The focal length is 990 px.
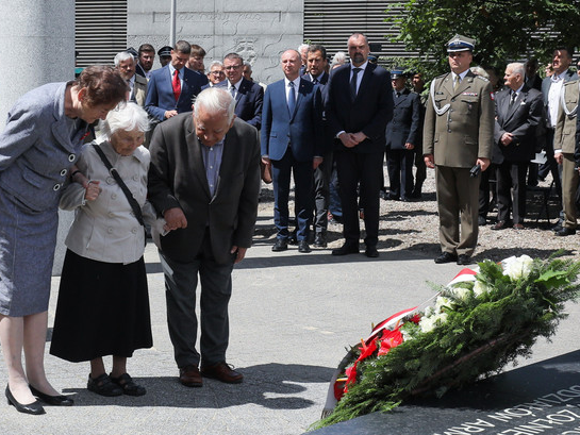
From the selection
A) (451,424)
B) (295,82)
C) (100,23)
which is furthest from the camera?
(100,23)

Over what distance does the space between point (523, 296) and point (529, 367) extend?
1.92ft

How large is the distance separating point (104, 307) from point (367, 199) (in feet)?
18.0

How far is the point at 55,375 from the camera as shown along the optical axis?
605cm

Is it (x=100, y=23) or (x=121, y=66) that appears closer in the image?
(x=121, y=66)

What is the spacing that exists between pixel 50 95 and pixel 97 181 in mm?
563

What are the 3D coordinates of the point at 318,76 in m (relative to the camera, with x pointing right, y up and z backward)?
(0.35, 1.72, -12.07)

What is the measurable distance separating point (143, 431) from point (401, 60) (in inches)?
479

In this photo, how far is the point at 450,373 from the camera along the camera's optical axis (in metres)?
4.19

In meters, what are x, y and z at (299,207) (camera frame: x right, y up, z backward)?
(0.11, 0.11, -11.16)

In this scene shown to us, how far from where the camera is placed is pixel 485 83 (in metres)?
10.3

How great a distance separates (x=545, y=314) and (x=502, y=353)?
0.26m

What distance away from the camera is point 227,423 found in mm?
5277

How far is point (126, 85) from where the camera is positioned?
5.26 meters

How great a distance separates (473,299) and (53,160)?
239 cm

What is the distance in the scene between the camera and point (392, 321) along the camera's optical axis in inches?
176

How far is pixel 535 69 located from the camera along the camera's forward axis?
14720 millimetres

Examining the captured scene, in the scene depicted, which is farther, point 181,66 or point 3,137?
point 181,66

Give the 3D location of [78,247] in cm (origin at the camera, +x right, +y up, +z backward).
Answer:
(-120, -17, -561)

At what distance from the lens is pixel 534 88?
13.5 metres

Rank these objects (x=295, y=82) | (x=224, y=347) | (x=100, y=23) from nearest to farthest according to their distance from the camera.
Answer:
(x=224, y=347) < (x=295, y=82) < (x=100, y=23)

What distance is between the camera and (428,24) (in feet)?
46.4

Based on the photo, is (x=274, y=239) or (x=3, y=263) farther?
(x=274, y=239)
